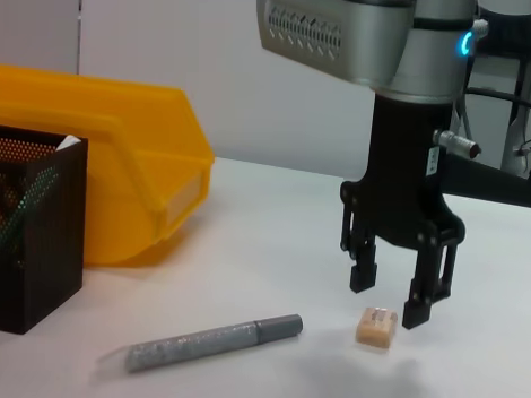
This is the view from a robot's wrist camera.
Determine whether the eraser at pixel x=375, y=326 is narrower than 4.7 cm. Yes.
